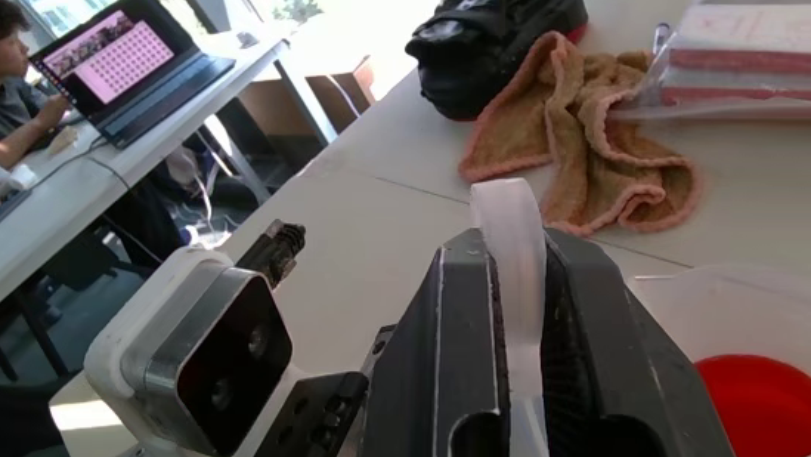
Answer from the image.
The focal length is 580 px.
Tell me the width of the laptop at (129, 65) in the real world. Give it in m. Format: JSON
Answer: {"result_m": 0.33}
